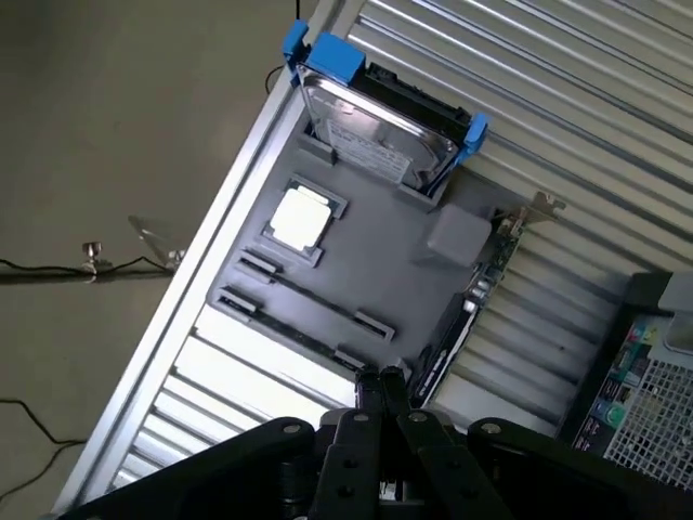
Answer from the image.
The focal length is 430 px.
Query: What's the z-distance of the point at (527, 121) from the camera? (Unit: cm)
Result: 38.0 cm.
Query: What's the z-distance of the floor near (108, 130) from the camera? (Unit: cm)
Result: 123.4 cm.
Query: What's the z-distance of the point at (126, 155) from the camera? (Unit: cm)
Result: 123.0 cm.
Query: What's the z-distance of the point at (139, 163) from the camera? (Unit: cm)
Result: 122.8 cm.
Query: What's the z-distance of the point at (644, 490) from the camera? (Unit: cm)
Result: 8.1 cm.
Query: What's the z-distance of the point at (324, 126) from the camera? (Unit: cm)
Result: 29.8 cm.
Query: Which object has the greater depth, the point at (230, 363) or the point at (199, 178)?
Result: The point at (199, 178).
